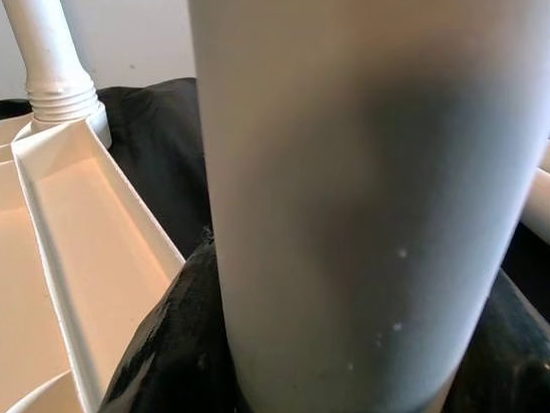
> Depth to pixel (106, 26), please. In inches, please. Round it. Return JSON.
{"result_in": 19}
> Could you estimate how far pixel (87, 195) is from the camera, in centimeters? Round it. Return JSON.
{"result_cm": 26}
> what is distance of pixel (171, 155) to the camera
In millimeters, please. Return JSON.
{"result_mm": 294}
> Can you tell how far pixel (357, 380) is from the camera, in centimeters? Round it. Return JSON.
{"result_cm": 6}
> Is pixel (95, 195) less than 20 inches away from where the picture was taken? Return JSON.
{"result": true}
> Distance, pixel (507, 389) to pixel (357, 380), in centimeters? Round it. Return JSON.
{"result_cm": 2}
